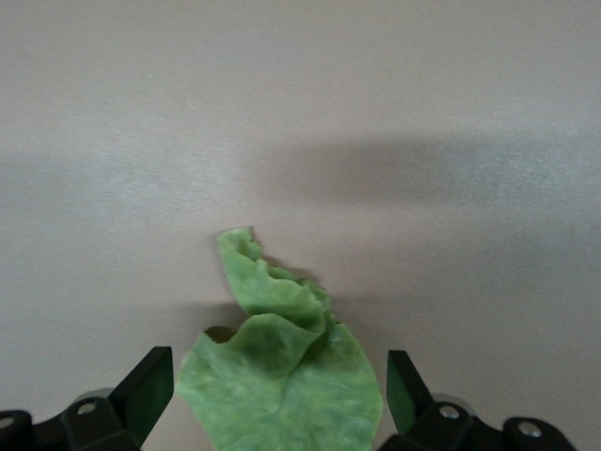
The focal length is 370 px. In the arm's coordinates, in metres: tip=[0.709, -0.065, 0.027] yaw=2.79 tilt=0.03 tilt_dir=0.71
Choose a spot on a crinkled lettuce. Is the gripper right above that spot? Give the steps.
Crinkled lettuce: pixel (286, 382)
Where the gripper would land: (282, 354)
Error right in the picture ≈ 0.000 m
Error up in the picture ≈ -0.023 m
Picture right, in the arm's axes = (cos(yaw), sin(yaw)) = (cos(2.79), sin(2.79)) = (-0.939, 0.344)
Picture up, in the arm's axes = (-sin(yaw), cos(yaw)) = (-0.344, -0.939)
Move = error right × picture right + error up × picture up = 0.000 × (-0.939, 0.344) + (-0.023) × (-0.344, -0.939) = (0.008, 0.022) m
Target = tip + move = (0.709, -0.065) + (0.008, 0.022) = (0.717, -0.043) m
Length of the move = √(0.008² + 0.022²) = 0.023 m
Lined up (within 0.02 m)? 0.023 ≥ 0.02, so no
